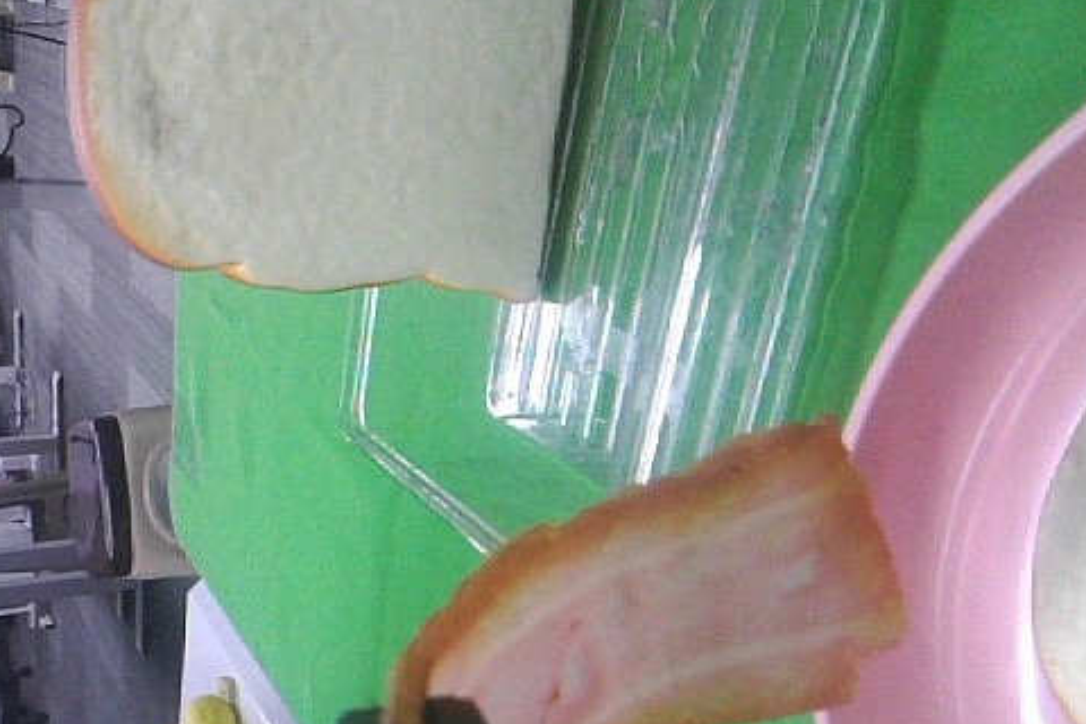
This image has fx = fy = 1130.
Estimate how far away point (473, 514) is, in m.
0.300
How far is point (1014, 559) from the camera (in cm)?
19.7
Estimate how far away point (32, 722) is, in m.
4.653
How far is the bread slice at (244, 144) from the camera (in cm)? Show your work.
Real size ≈ 13.0 cm
Edges: (78, 144), (553, 144)
Size in the image = 553 − 78 = 475 px
Depth = focal length × real size / size in the image = 1130 × 13.0 / 475 = 30.9 cm
